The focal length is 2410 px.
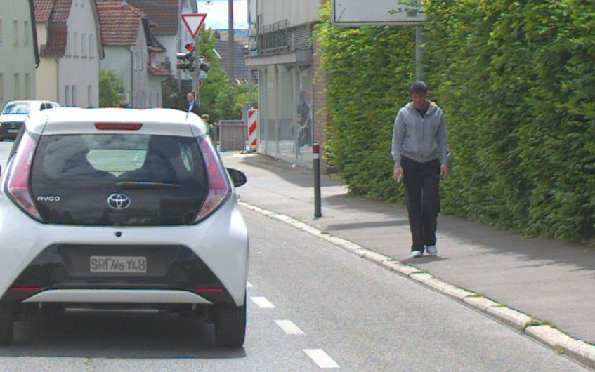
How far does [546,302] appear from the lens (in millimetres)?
18036

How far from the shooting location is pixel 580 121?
2303 cm

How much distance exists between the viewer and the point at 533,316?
55.9 feet

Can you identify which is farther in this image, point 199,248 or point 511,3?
point 511,3

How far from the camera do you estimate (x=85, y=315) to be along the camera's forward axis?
1412cm

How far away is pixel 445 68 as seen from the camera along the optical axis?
27.4m

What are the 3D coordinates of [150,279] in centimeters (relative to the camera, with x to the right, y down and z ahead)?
(-85, 54, 1398)

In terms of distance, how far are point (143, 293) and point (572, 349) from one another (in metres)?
2.82

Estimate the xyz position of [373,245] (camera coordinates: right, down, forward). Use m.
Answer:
(0.80, 0.62, 25.59)

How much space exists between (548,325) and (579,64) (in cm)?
683

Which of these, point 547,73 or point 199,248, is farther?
point 547,73

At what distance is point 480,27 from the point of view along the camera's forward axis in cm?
2539

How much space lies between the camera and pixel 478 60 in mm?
26537

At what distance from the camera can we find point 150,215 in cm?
1404

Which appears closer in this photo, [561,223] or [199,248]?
[199,248]

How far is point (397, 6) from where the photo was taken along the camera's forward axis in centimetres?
3029

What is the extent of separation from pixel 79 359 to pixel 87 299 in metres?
0.50

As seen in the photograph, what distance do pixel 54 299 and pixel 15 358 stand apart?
54 centimetres

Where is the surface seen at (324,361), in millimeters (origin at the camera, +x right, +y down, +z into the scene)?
(162, 1038, 14362)

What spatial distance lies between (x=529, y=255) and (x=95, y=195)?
30.8ft

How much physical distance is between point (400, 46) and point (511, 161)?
711cm
